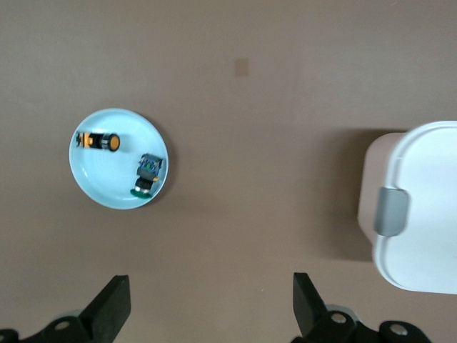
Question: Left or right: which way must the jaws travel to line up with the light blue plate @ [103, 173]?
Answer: Left!

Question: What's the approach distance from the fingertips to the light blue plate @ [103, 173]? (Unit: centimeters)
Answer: Approximately 36.7 centimeters.

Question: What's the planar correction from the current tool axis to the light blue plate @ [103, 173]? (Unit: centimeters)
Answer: 23.3 centimeters left and 3.3 centimeters up.

